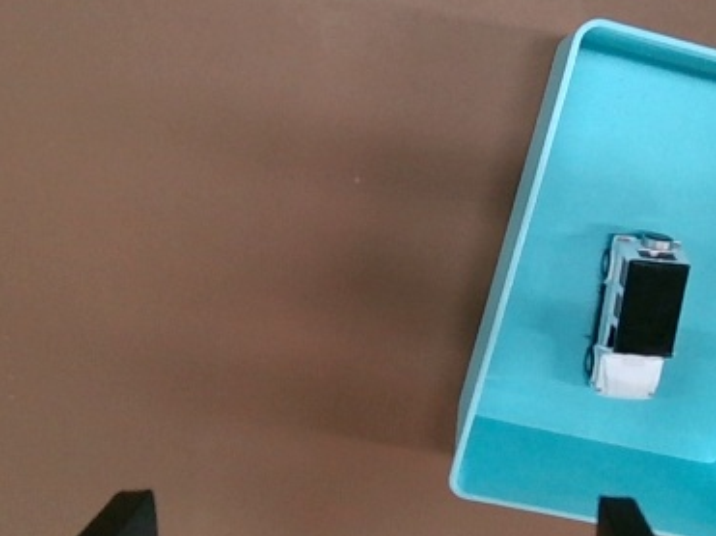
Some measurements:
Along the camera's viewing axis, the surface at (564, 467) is 550 millimetres out.
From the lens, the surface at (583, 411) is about 583 millimetres away.
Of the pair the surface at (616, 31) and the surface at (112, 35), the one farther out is the surface at (112, 35).
